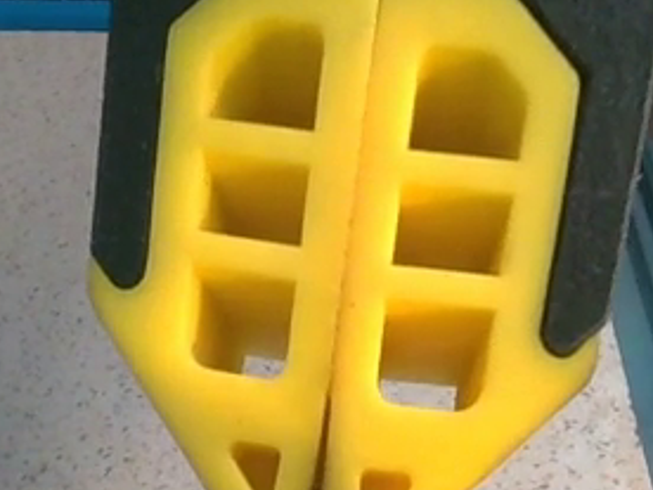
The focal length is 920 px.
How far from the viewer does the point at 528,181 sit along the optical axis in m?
0.086

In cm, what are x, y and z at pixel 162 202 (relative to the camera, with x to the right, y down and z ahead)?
(-1.6, -0.4, 8.9)

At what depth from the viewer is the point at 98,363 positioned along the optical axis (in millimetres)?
415

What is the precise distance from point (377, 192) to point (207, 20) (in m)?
0.023

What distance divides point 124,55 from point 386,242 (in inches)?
1.22

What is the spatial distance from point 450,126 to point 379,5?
0.58 inches

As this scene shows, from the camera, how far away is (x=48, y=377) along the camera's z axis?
0.409m

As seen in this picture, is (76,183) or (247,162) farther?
(76,183)

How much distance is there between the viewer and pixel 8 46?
65.3 cm

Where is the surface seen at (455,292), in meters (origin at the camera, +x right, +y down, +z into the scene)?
(0.012, 0.005, 0.087)

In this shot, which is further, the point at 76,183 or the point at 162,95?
the point at 76,183

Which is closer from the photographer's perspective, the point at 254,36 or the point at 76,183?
the point at 254,36

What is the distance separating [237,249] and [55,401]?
335 mm

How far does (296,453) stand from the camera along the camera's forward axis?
88mm

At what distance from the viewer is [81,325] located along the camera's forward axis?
0.435 m

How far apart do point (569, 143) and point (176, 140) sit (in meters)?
0.037

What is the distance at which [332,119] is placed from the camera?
0.088 m

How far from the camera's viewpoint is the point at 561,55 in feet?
0.286

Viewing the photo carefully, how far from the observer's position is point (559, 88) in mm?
86

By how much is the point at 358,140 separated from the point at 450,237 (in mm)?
14

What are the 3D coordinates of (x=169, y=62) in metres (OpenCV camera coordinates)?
(-0.015, -0.017, 0.089)
